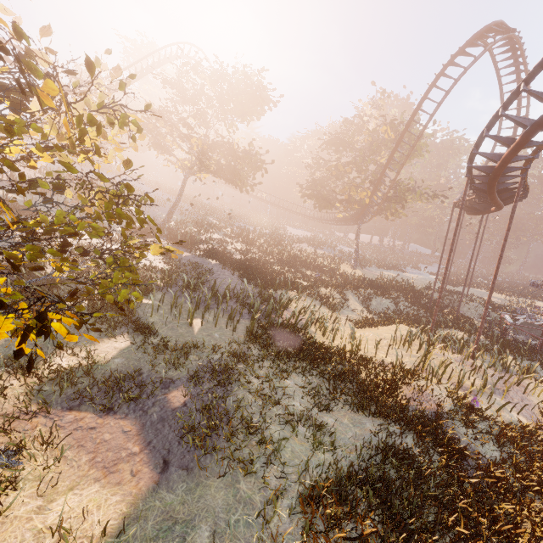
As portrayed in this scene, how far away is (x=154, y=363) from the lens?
7773 mm

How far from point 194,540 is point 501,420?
1091 cm

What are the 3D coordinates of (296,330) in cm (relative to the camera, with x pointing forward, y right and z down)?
(1252, 115, 272)

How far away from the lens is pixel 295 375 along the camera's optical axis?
29.8 ft

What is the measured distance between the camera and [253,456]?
5.23 m

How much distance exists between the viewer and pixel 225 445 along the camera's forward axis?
555 centimetres

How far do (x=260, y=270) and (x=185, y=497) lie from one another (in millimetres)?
17164

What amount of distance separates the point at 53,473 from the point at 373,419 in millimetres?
7621

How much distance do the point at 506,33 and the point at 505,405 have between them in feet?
94.4

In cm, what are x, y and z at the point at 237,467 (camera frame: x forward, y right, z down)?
(509, -64, 369)

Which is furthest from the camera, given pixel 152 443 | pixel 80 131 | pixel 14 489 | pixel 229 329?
pixel 229 329

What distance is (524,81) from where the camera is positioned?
9.15 meters

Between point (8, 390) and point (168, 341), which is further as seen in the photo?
point (168, 341)

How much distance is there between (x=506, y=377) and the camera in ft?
43.4

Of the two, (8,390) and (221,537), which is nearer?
(221,537)

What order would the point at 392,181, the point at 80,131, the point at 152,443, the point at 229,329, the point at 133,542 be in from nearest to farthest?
1. the point at 80,131
2. the point at 133,542
3. the point at 152,443
4. the point at 229,329
5. the point at 392,181

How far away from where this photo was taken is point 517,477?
7605mm

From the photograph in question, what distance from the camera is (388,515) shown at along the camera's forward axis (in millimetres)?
4762

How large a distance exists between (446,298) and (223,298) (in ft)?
83.2

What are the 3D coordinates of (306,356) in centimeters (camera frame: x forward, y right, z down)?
(1024, 133, 322)

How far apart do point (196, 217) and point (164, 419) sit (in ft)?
98.2

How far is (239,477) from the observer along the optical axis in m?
4.92

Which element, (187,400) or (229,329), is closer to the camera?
(187,400)
